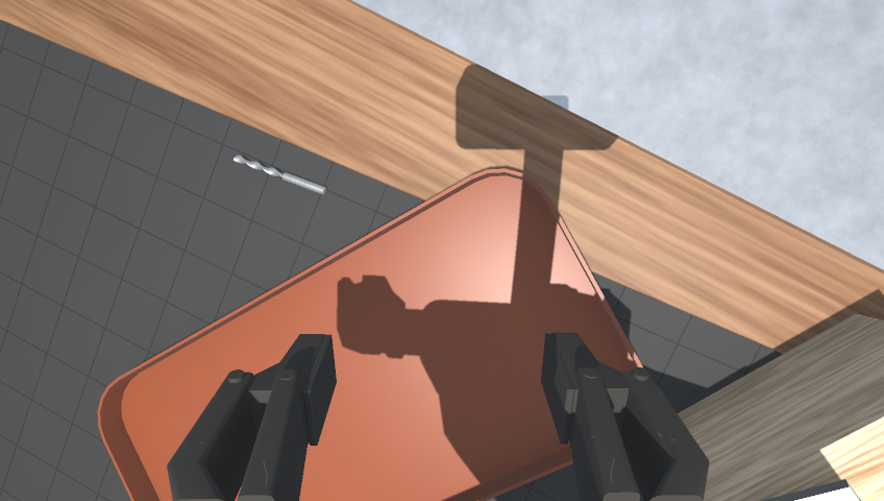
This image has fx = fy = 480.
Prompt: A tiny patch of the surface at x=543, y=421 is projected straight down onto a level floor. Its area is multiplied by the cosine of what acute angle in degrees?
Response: 0

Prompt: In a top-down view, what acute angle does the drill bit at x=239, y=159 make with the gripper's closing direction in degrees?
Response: 20

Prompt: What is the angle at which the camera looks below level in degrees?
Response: 79

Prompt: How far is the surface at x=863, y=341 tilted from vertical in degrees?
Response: 0

